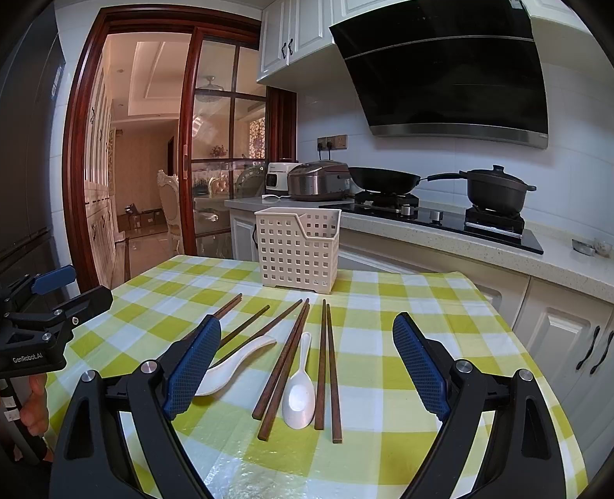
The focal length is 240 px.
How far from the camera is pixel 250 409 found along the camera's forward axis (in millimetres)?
195

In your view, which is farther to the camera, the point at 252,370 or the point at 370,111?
the point at 370,111

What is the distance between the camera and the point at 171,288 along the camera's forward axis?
45.1cm

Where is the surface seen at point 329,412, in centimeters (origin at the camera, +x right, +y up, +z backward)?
(2.2, -15.8, -19.4)

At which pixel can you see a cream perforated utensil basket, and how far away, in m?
(298, 250), 0.433 m

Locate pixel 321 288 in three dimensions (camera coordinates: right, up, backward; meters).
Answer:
(0.027, -0.072, -0.442)

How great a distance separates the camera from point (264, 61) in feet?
4.12

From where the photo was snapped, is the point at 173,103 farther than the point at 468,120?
Yes

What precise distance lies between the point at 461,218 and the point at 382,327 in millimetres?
700

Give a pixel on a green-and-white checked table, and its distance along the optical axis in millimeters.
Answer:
(368, 353), 281 millimeters

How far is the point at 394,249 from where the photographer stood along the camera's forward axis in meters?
0.66

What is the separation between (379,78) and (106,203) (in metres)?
3.37

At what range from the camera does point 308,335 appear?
0.32 metres

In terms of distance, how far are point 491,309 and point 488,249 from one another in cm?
15.6

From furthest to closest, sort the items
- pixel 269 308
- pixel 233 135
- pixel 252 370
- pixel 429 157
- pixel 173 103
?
pixel 173 103 → pixel 233 135 → pixel 429 157 → pixel 269 308 → pixel 252 370

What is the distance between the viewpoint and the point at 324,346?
295mm

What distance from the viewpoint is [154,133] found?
14.735 feet

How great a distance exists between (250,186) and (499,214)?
1.60 meters

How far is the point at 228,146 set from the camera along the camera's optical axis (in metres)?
1.53
